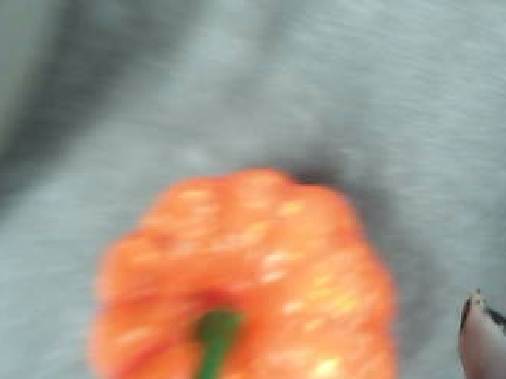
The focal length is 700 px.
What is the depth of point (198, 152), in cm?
23.8
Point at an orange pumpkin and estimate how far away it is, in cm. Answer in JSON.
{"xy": [243, 351], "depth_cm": 16.7}
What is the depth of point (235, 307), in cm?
17.1
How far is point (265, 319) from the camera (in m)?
0.169
